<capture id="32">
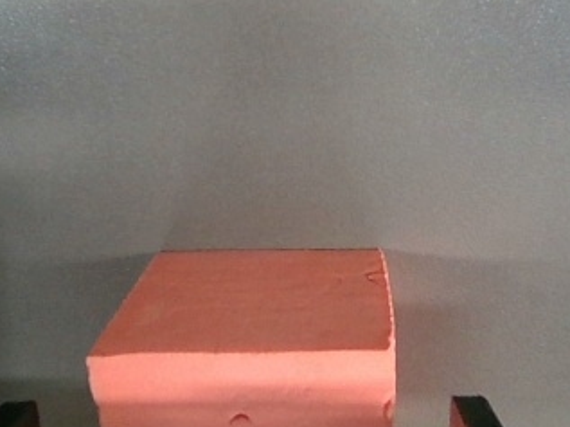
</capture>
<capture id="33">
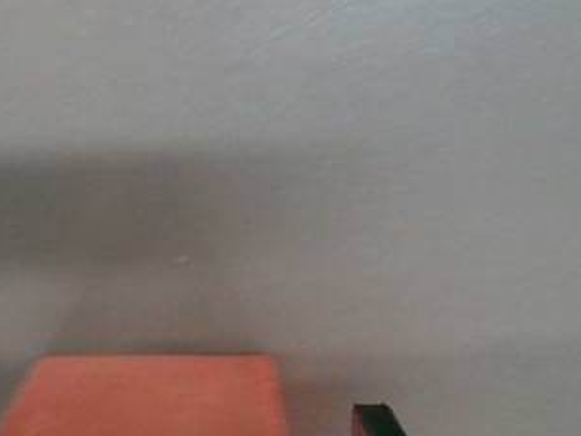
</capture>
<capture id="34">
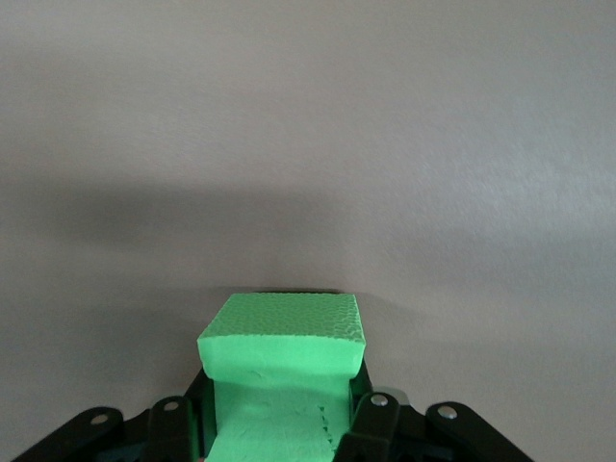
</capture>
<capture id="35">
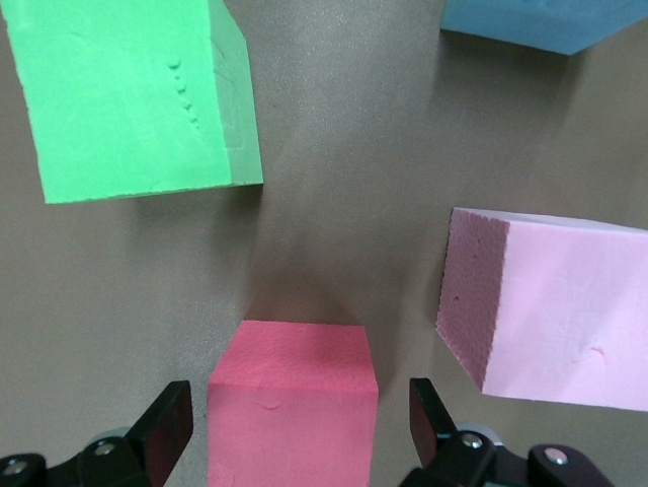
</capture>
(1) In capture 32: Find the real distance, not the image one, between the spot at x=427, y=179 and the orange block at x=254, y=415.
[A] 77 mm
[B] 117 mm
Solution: A
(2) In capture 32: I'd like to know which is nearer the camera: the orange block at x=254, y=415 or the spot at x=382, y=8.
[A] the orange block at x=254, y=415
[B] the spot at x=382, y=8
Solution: A
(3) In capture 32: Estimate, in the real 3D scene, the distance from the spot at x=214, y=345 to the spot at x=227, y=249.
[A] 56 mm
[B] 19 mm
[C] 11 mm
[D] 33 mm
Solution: A
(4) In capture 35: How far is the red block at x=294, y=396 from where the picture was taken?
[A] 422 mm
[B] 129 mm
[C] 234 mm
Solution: B
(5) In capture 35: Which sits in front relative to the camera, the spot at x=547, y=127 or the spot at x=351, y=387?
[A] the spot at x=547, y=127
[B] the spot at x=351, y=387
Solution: B
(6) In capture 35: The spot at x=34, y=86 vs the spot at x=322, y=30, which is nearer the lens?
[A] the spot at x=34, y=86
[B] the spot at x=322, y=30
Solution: A
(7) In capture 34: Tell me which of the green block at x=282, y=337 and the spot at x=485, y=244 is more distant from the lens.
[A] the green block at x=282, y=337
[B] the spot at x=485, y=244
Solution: B
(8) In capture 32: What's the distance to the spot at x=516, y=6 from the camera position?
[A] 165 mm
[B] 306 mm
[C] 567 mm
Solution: A
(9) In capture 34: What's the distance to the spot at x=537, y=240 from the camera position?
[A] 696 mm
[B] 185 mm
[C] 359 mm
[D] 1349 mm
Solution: B
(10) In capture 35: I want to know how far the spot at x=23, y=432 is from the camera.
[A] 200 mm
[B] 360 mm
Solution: A
